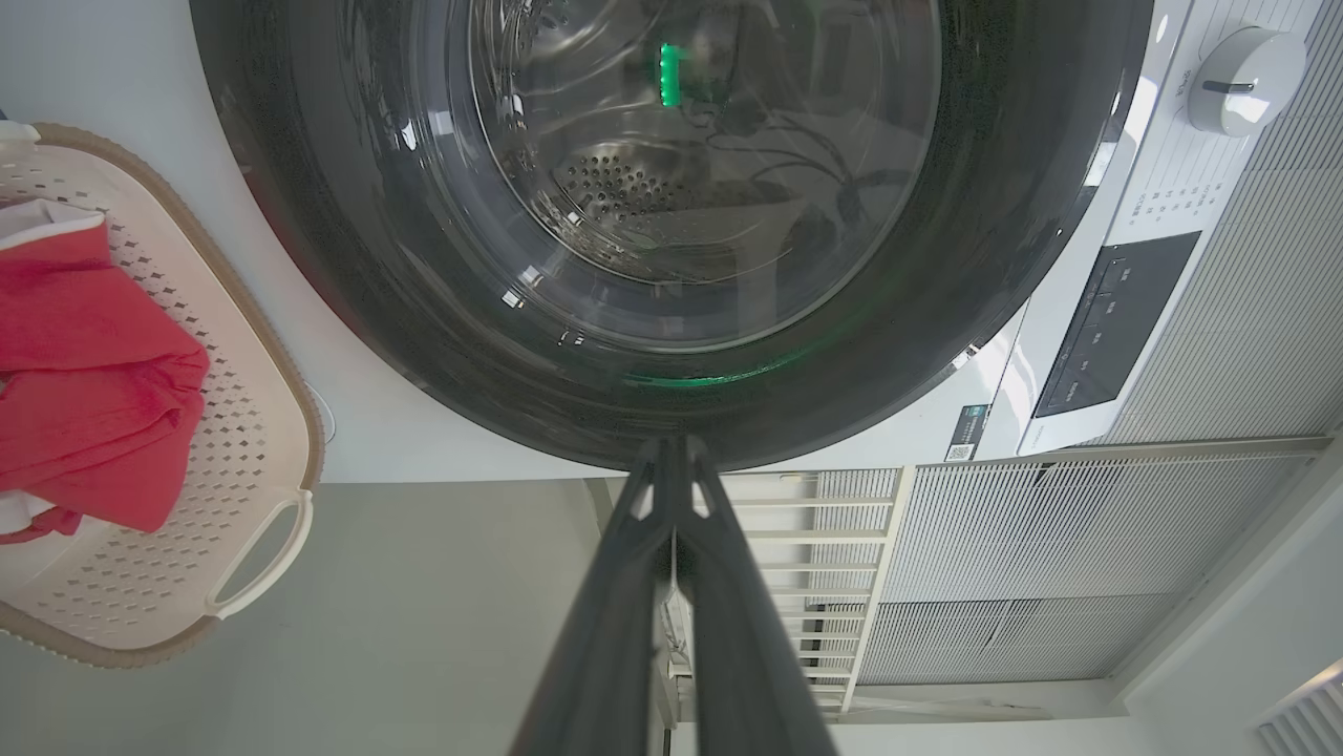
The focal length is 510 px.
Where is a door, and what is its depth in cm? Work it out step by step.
Pixel: (347, 264)
Edge pixels: (278, 235), (1070, 235)
Size in pixels = 1070 - 278 = 792 px
Physical size ≈ 48.4 cm
Distance from the camera = focal length · physical size / size in pixels = 510 · 48.4 / 792 = 31.2 cm
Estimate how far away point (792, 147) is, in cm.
33.7
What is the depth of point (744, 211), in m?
0.366
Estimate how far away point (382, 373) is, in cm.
44.3
